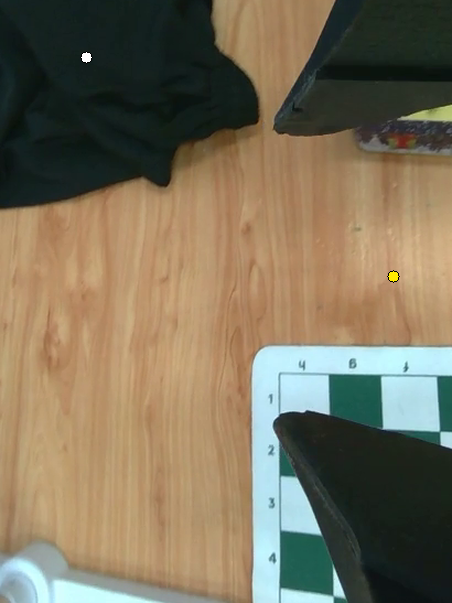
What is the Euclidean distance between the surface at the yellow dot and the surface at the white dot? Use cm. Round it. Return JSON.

{"answer_cm": 28}

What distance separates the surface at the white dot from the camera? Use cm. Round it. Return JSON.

{"answer_cm": 33}

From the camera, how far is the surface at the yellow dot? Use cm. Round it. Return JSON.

{"answer_cm": 35}

